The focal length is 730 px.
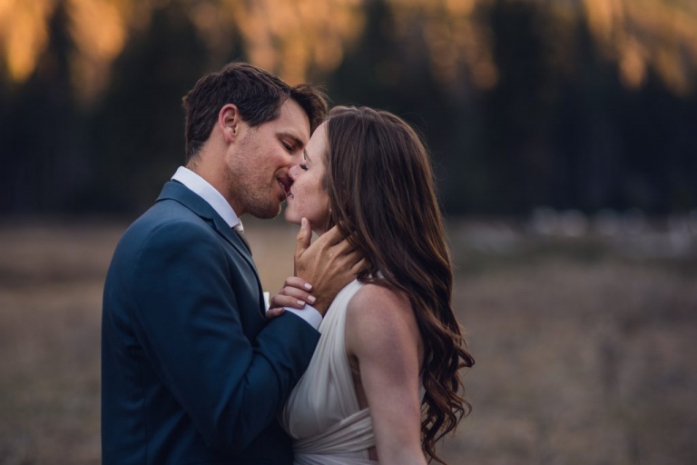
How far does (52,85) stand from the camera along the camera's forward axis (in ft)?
151

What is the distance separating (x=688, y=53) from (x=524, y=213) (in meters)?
21.5

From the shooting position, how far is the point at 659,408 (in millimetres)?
8797

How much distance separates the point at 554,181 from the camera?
49.4 m

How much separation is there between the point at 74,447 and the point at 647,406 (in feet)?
21.7

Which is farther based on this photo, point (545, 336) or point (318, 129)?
point (545, 336)

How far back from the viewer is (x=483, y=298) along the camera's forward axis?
15.1m

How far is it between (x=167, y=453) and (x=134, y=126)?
3925cm

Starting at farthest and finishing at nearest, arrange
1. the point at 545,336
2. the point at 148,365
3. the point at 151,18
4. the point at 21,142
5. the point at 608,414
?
the point at 21,142, the point at 151,18, the point at 545,336, the point at 608,414, the point at 148,365

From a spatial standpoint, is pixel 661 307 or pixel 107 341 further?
pixel 661 307

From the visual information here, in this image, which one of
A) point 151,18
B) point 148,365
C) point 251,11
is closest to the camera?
point 148,365

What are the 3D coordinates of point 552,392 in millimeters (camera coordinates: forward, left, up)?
(9430, -2647, -2081)

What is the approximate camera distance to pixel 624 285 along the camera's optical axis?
14641mm

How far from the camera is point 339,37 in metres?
59.7

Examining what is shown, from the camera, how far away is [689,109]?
1460 inches

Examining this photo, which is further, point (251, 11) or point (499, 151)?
point (251, 11)

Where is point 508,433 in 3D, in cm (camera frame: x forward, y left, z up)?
(812, -179, -225)

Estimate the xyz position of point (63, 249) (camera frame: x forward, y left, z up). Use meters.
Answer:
(24.97, 9.79, -0.58)

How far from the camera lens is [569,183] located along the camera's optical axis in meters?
49.6

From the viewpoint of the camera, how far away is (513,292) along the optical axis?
1512 cm

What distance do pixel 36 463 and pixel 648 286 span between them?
11608mm

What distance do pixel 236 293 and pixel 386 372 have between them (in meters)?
0.61

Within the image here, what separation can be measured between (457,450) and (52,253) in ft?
64.5
